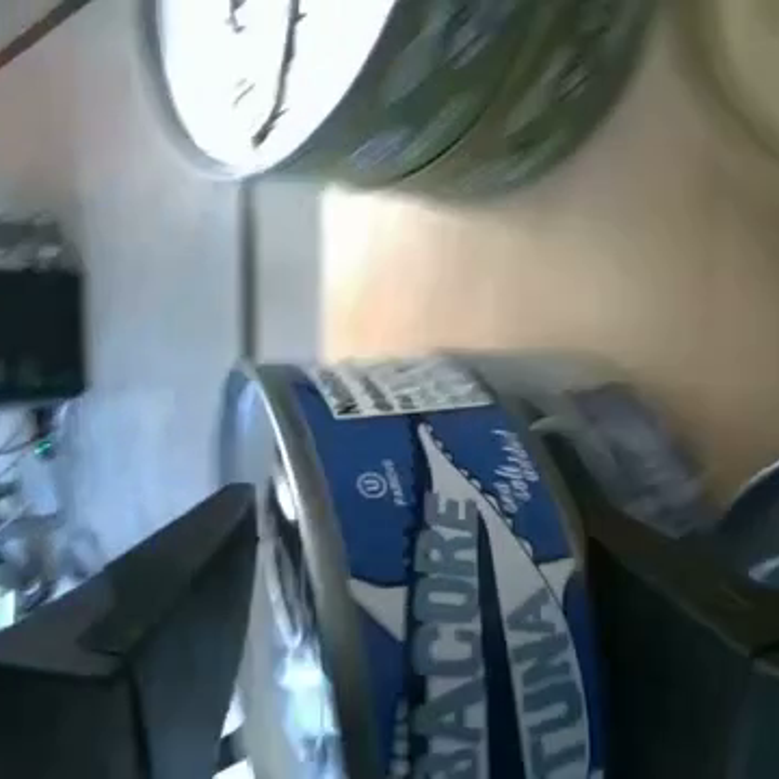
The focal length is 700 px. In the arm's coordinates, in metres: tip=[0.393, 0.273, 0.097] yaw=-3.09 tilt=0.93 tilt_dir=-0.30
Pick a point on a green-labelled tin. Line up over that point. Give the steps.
Green-labelled tin: at (321, 87)
Spot straight below the gripper: (402, 518)
Error right in the image: about -0.008 m
Error up in the image: about 0.065 m
Image right, in the arm's axes = (cos(yaw), sin(yaw)) = (cos(-3.09), sin(-3.09)) = (-0.999, -0.052)
Image up, in the arm's axes = (-sin(yaw), cos(yaw)) = (0.052, -0.999)
Move = error right * image right + error up * image up = -0.008 * (-0.999, -0.052) + 0.065 * (0.052, -0.999) = (0.011, -0.065) m
Target = tip + move = (0.393, 0.273) + (0.011, -0.065) = (0.404, 0.208) m
Distance to move = sqrt(0.011^2 + (-0.065)^2) = 0.066 m
Lined up already (within 0.02 m)? 0.066 >= 0.02, so no
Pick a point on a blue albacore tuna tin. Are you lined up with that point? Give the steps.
Blue albacore tuna tin: at (423, 661)
Spot straight below the gripper: (402, 518)
Error right in the image: about 0.026 m
Error up in the image: about -0.007 m
Image right, in the arm's axes = (cos(yaw), sin(yaw)) = (cos(-3.09), sin(-3.09)) = (-0.999, -0.052)
Image up, in the arm's axes = (-sin(yaw), cos(yaw)) = (0.052, -0.999)
Move = error right * image right + error up * image up = 0.026 * (-0.999, -0.052) + (-0.007) * (0.052, -0.999) = (-0.026, 0.006) m
Target = tip + move = (0.393, 0.273) + (-0.026, 0.006) = (0.367, 0.279) m
Distance to move = sqrt((-0.026)^2 + 0.006^2) = 0.027 m
Lined up (within 0.02 m)? 0.027 >= 0.02, so no
